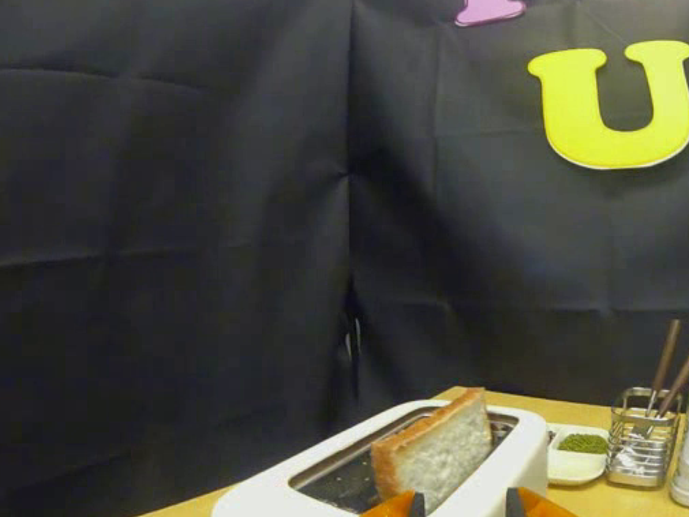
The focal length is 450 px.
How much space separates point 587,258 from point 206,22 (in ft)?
3.074

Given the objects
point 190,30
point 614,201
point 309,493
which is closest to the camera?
point 309,493

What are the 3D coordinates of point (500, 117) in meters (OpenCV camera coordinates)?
(0.282, -0.324, 0.799)

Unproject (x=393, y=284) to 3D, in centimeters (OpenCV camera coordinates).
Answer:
(10.5, 6.4, 96.0)

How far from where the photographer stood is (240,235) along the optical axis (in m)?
0.856

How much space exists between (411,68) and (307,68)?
0.236 meters

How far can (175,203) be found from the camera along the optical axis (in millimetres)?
773

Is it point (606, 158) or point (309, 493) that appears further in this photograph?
point (606, 158)

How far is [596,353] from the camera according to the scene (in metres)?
0.655

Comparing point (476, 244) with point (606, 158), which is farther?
point (476, 244)

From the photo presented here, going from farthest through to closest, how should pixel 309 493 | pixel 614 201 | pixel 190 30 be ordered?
pixel 190 30 → pixel 614 201 → pixel 309 493

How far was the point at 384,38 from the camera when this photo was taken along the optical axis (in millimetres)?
1009

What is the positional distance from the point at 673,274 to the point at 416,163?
56.4 cm

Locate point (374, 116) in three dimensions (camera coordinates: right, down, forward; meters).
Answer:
(0.051, -0.380, 1.002)

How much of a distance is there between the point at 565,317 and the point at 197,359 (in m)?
0.670

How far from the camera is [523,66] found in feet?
2.541

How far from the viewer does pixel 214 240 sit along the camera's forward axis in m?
0.821

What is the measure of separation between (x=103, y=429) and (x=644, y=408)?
0.841 meters

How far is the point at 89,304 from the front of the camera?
26.09 inches

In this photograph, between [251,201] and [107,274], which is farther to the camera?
[251,201]

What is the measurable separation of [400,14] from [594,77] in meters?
0.554

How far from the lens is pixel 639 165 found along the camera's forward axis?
0.621m

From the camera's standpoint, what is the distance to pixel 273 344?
0.888 metres
